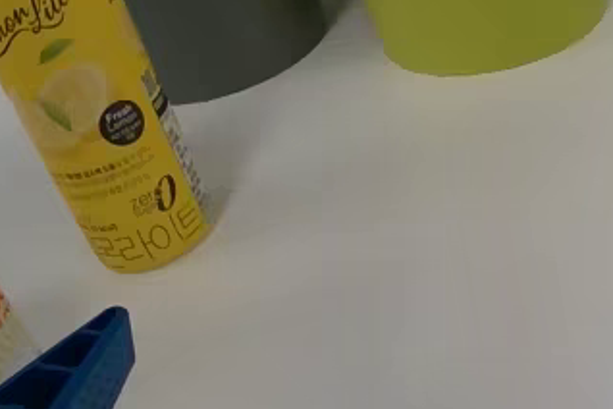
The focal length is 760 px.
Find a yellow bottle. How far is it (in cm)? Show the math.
Pixel: (43, 8)
Endpoints: (2, 84), (130, 16)
Size in the image = √((130 - 2)² + (84 - 16)²) = 145 px
Physical size ≈ 6.1 cm
Distance = focal length × physical size / size in the image = 760 × 6.1 / 145 = 32.0 cm
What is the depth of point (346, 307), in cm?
31.8
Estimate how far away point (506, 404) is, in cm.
25.9
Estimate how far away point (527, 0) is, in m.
0.45
